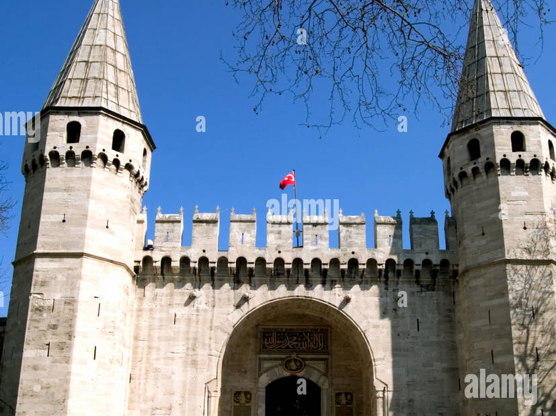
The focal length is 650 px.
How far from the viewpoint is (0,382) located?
53.9 feet

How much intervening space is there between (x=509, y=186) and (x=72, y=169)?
1216 centimetres

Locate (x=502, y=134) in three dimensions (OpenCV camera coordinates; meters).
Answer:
(6.43, -2.08, 18.55)

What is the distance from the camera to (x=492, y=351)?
54.1ft

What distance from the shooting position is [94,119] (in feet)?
61.8

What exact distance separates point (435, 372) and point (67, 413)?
9.83 m

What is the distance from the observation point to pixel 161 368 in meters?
18.1

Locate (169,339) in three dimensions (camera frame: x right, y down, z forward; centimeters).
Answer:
(-307, 373, 1842)

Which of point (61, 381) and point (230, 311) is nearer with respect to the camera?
point (61, 381)

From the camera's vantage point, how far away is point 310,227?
19535 millimetres

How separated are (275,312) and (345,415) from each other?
3866 mm

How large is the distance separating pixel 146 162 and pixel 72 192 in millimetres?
2951

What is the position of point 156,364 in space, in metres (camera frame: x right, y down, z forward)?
(-3.40, 4.37, 18.13)

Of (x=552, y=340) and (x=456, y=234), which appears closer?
(x=552, y=340)

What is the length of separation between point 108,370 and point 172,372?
2.06 meters

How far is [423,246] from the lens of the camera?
19.3 metres

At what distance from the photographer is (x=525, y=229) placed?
57.2 ft

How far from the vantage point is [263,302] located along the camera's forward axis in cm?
1892

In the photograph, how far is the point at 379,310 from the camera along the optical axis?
1887 cm

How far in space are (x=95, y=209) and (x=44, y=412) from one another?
5429 millimetres

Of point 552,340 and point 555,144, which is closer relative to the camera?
point 552,340
